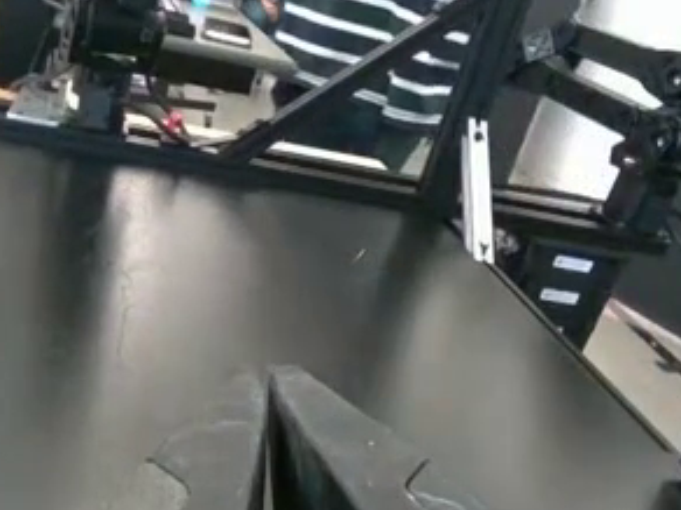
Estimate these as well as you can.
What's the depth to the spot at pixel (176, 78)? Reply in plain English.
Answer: The camera sees the spot at pixel (176, 78) at a depth of 106.2cm.
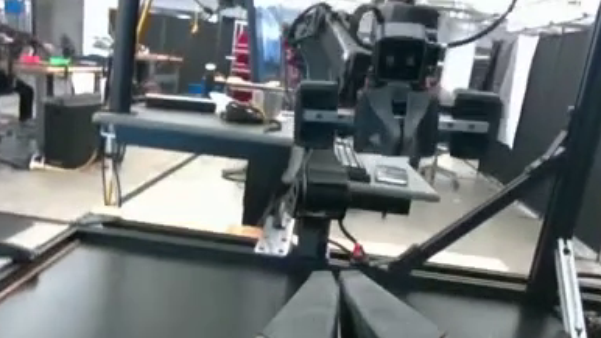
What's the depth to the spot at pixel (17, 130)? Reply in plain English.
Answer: The camera sees the spot at pixel (17, 130) at a depth of 440.4cm.
